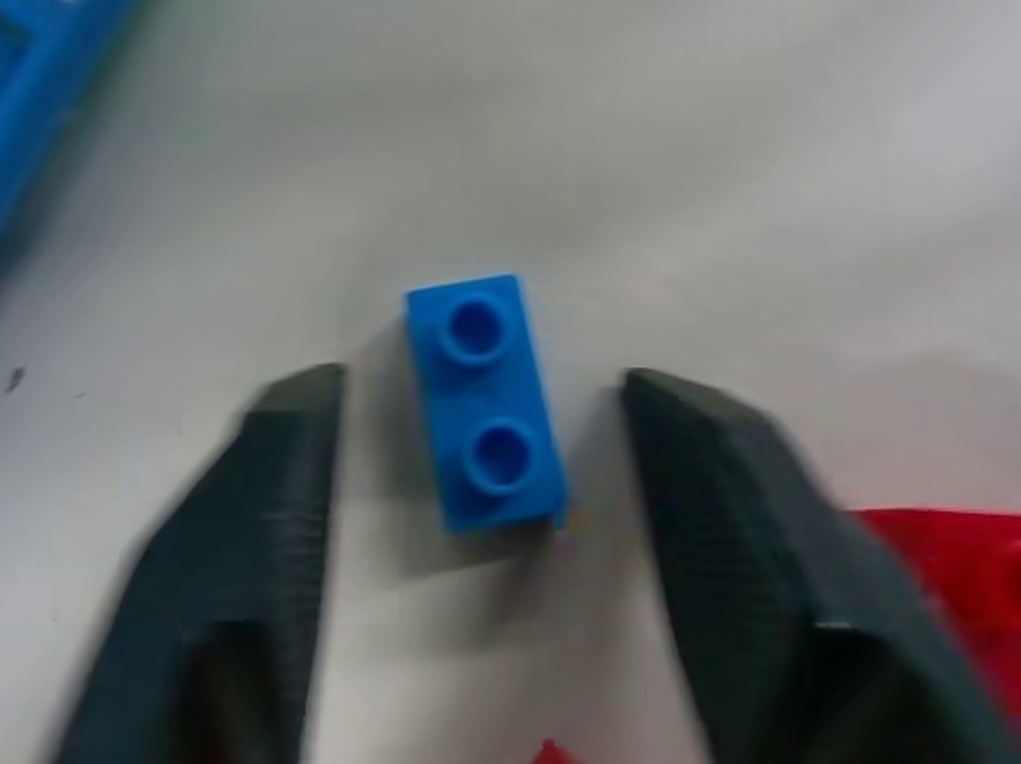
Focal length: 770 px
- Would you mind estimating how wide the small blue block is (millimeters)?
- About 15mm
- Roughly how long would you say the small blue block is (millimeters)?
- About 32mm
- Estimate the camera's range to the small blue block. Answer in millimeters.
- About 98mm
